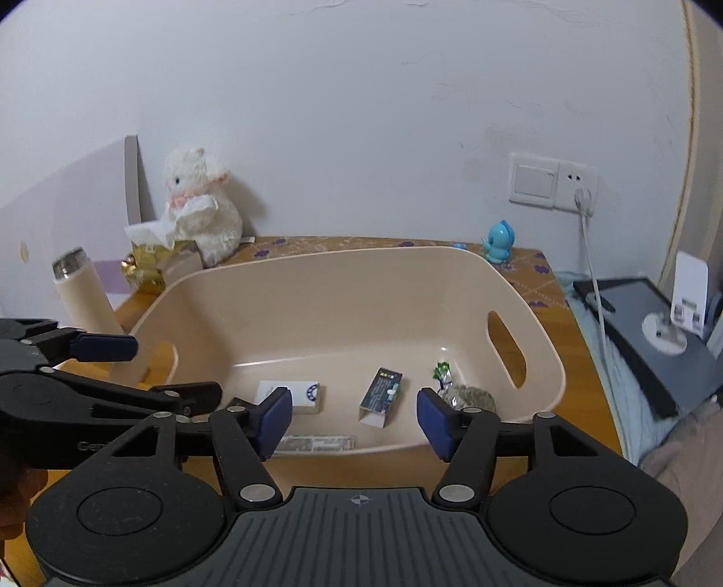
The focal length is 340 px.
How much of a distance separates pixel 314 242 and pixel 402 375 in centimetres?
39.5

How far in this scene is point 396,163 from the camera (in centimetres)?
53.6

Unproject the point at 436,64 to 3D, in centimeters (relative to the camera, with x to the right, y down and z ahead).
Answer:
(11.6, -40.2, 41.8)

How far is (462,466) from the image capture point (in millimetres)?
67

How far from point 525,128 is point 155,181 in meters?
0.772

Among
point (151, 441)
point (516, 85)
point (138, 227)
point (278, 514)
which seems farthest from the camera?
point (138, 227)

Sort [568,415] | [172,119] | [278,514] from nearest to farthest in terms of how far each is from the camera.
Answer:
[278,514] < [568,415] < [172,119]

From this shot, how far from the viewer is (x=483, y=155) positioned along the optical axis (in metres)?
0.497

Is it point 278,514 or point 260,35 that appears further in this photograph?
point 260,35

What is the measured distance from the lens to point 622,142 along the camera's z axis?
404mm

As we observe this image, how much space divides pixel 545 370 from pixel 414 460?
0.332ft

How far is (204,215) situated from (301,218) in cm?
19.2

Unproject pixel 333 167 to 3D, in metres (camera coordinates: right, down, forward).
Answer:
(-0.055, -0.267, 0.562)

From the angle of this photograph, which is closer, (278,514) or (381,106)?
(278,514)

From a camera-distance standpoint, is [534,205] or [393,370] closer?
[393,370]

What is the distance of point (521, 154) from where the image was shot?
0.477 meters

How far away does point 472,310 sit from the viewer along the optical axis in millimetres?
303

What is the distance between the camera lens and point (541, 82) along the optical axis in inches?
15.42

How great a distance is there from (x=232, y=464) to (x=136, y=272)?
58.4 cm

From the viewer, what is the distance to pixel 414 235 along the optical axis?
61.1 cm

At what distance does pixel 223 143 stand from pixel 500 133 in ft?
1.678

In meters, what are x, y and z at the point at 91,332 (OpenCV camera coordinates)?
(-0.366, 0.021, 0.344)

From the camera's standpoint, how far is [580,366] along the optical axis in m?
0.324
